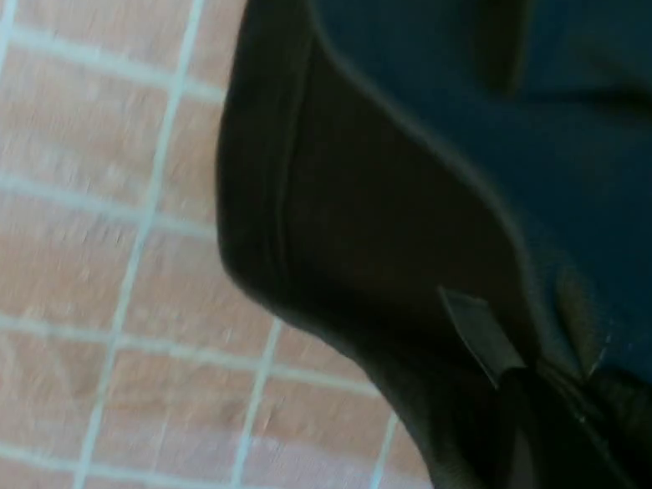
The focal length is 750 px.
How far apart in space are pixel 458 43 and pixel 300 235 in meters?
0.074

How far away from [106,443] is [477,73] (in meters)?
0.159

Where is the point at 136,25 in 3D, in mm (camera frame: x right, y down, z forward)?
(-53, -61, 208)

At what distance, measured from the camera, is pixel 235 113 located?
220 millimetres

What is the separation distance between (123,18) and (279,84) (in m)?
0.048

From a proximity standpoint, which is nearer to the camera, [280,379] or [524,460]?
[524,460]

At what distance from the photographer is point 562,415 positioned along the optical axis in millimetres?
102

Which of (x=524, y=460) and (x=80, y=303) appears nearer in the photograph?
(x=524, y=460)

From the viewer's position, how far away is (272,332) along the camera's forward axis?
0.774ft

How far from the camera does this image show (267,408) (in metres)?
0.240

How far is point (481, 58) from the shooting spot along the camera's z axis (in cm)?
22.8

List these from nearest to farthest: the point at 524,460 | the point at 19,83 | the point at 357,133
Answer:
the point at 524,460 → the point at 19,83 → the point at 357,133

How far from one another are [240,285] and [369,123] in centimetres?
6.2

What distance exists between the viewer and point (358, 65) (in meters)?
0.221

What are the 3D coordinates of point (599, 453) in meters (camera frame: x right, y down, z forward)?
(0.033, 0.026, 0.096)

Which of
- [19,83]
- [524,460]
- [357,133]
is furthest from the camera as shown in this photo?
[357,133]

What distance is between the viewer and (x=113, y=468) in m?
0.231

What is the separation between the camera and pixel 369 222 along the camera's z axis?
0.227m

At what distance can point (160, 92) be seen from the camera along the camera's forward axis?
21.3 centimetres

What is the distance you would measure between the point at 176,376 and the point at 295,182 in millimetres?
70

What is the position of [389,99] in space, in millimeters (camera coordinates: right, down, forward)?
(19, -42, 223)

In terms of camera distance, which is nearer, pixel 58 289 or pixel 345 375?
pixel 58 289
